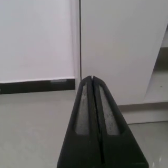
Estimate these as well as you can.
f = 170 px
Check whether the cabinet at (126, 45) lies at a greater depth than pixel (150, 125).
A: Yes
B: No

B

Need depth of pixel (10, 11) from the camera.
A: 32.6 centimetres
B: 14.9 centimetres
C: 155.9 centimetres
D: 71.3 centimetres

D

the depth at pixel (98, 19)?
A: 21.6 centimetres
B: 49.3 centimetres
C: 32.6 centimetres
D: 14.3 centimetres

B

